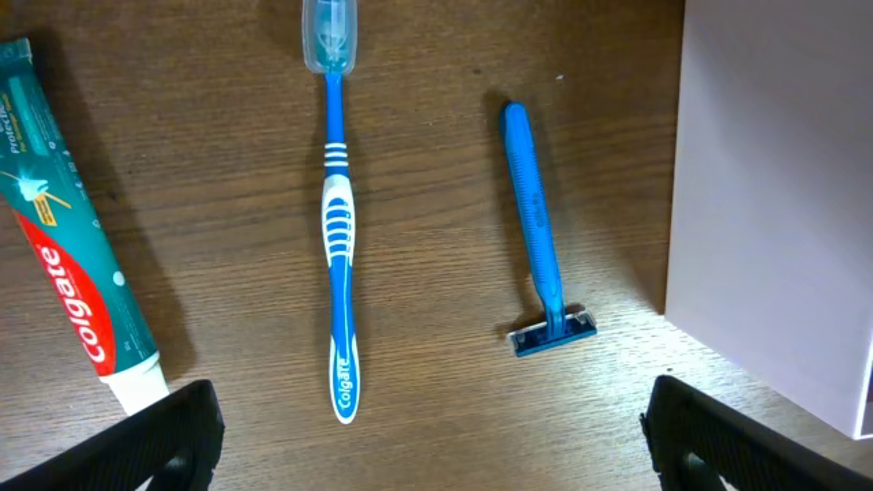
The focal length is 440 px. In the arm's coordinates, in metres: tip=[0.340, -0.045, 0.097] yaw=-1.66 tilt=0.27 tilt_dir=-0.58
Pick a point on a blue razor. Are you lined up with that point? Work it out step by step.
Blue razor: at (565, 328)
Where the gripper would land: (404, 268)
Error right in the image ≈ 0.075 m
Error up in the image ≈ -0.028 m
Image right, in the arm's axes = (cos(yaw), sin(yaw)) = (cos(-1.66), sin(-1.66)) = (-0.089, -0.996)
Image up, in the arm's axes = (-sin(yaw), cos(yaw)) = (0.996, -0.089)
Move = error right · image right + error up · image up = 0.075 · (-0.089, -0.996) + (-0.028) · (0.996, -0.089) = (-0.035, -0.072) m
Target = tip + move = (0.340, -0.045) + (-0.035, -0.072) = (0.305, -0.117) m
Distance to move = √((-0.035)² + (-0.072)²) = 0.080 m
Lined up (within 0.02 m)? 0.080 ≥ 0.02, so no
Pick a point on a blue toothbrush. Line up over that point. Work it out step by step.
Blue toothbrush: at (322, 59)
Where the gripper would land: (404, 268)
Error right in the image ≈ -0.031 m
Error up in the image ≈ 0.084 m
Image right, in the arm's axes = (cos(yaw), sin(yaw)) = (cos(-1.66), sin(-1.66)) = (-0.089, -0.996)
Image up, in the arm's axes = (-sin(yaw), cos(yaw)) = (0.996, -0.089)
Move = error right · image right + error up · image up = -0.031 · (-0.089, -0.996) + 0.084 · (0.996, -0.089) = (0.086, 0.023) m
Target = tip + move = (0.340, -0.045) + (0.086, 0.023) = (0.426, -0.022) m
Distance to move = √(0.086² + 0.023²) = 0.089 m
Lined up to begin with (within 0.02 m)? 0.089 ≥ 0.02, so no
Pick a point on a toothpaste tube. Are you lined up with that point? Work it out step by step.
Toothpaste tube: at (41, 183)
Where the gripper would land: (404, 268)
Error right in the image ≈ -0.130 m
Error up in the image ≈ 0.040 m
Image right, in the arm's axes = (cos(yaw), sin(yaw)) = (cos(-1.66), sin(-1.66)) = (-0.089, -0.996)
Image up, in the arm's axes = (-sin(yaw), cos(yaw)) = (0.996, -0.089)
Move = error right · image right + error up · image up = -0.130 · (-0.089, -0.996) + 0.040 · (0.996, -0.089) = (0.051, 0.126) m
Target = tip + move = (0.340, -0.045) + (0.051, 0.126) = (0.391, 0.081) m
Distance to move = √(0.051² + 0.126²) = 0.136 m
Lined up (within 0.02 m)? 0.136 ≥ 0.02, so no
